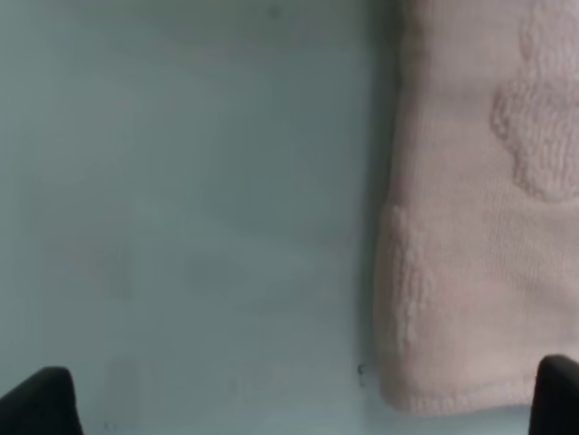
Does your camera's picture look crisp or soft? Soft and slightly blurry
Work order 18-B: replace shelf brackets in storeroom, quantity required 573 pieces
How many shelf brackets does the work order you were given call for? 573 pieces
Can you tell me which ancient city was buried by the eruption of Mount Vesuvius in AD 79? Pompeii was buried by the eruption of Mount Vesuvius in AD 79.
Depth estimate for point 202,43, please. 14.4 centimeters
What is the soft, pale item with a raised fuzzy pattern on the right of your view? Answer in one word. Towel
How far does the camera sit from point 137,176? 15.4 centimeters
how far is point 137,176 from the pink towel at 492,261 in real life 9.4 centimeters
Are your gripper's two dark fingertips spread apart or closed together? They are spread apart.
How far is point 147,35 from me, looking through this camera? 14.3 centimeters
